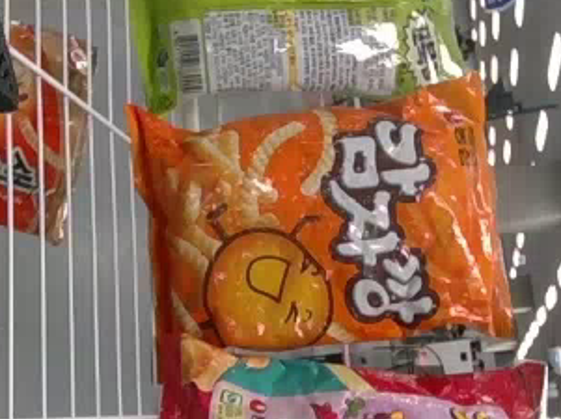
Between the surface at (194, 107) and the surface at (317, 177), the distance is ten centimetres.
Between the surface at (284, 237) and the surface at (384, 293), the distance is seven centimetres.
Between the surface at (442, 282) and the surface at (403, 226), the distance is four centimetres.
The z-distance from the camera to the surface at (317, 177) is forty-four centimetres.
Seen from the camera, the surface at (442, 282) lies at a depth of forty-five centimetres.
The camera is separated from the surface at (194, 107) by forty-eight centimetres.
